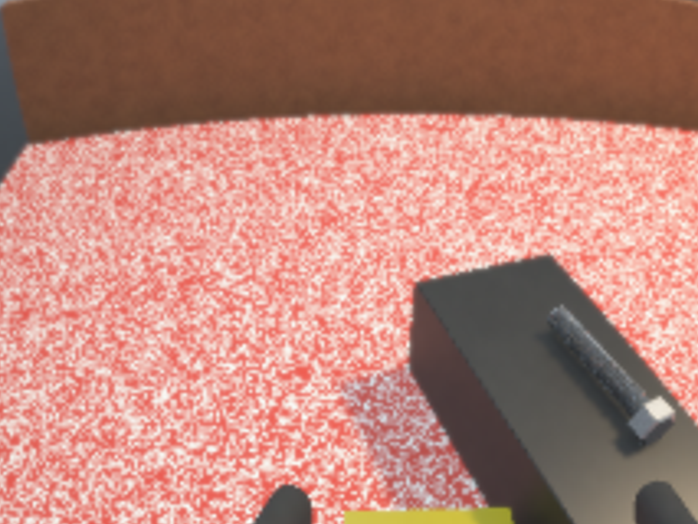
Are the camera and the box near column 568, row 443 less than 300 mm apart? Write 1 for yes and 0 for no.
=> 1
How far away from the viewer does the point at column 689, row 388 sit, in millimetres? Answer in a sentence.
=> The point at column 689, row 388 lies at roughly 357 mm from the camera.
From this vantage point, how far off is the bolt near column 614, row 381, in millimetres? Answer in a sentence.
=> The distance between the camera and the bolt near column 614, row 381 comes out to 259 mm.
